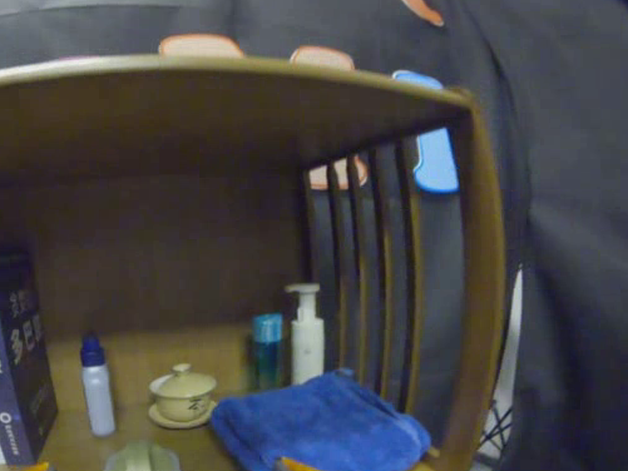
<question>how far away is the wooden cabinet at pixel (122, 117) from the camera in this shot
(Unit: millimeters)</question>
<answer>278 mm</answer>
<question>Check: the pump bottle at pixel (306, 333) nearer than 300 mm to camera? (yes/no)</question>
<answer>no</answer>
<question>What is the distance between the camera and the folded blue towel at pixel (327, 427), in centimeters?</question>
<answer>35.2 cm</answer>
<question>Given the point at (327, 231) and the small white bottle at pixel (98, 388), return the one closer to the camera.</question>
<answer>the small white bottle at pixel (98, 388)</answer>
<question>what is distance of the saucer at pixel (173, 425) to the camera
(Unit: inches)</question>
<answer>16.1 in</answer>
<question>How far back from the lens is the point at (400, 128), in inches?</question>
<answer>15.3 in</answer>
